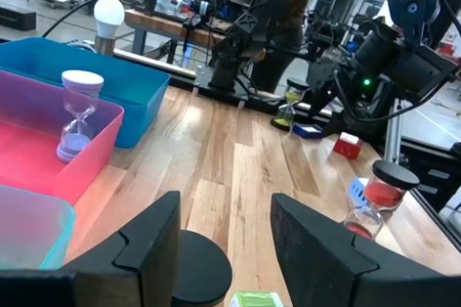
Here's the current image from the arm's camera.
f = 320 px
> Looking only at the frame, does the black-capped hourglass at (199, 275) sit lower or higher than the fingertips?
Lower.
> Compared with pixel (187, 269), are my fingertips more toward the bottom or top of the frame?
Top.
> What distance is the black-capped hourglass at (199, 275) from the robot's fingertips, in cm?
5.9 cm.
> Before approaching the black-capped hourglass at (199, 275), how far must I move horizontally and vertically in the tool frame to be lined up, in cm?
Left: 0.9 cm; down: 5.1 cm.
